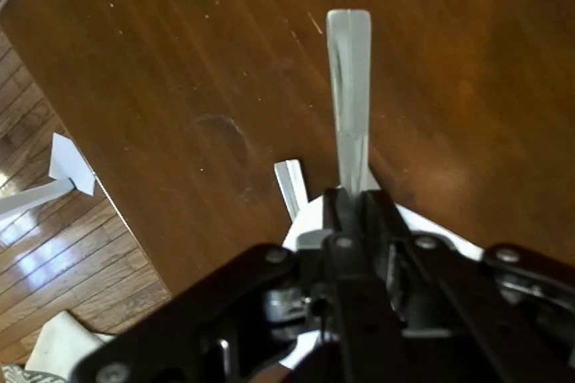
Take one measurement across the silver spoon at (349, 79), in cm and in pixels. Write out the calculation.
True span ≈ 6.1 cm
Edge pixels: (348, 9), (353, 197)
Span in pixels = sqrt((353 - 348)^2 + (197 - 9)^2) = 188 px
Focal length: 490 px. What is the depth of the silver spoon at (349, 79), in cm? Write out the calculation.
Distance from the camera = focal length * true span / span in pixels = 490 * 6.1 / 188 = 15.9 cm
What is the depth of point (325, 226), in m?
0.15
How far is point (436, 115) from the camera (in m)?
0.29
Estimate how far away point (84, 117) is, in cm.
39.6
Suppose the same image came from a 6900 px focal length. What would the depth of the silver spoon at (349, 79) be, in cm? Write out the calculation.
Distance from the camera = focal length * true span / span in pixels = 6900 * 6.1 / 188 = 223.9 cm
